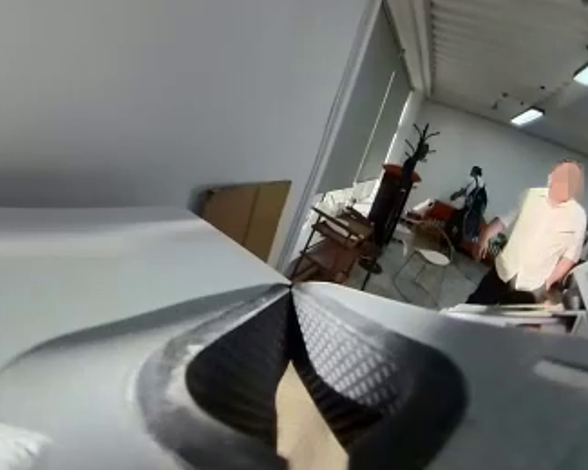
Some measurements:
the spot at pixel 493,105 z distance from camera: 375 centimetres.
the spot at pixel 440,87 distance from lens: 412 centimetres.
depth offset the spot at pixel 474,73 relative to the spot at pixel 498,24: 125 centimetres.
sensor-to-spot at pixel 142,197 distance: 68 centimetres.
the spot at pixel 142,197–the spot at pixel 189,284 distance: 42 centimetres.
